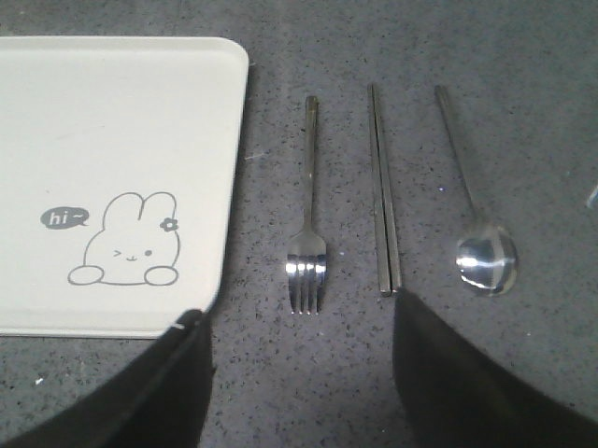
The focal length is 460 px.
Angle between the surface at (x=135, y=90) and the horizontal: 1°
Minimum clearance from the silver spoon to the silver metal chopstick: 0.036 metres
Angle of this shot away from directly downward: 33°
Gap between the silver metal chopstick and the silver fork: 0.032 metres
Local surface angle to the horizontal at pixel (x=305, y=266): 4°
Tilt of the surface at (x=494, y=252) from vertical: 90°
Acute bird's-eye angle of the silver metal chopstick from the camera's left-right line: 88°
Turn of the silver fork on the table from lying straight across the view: 88°
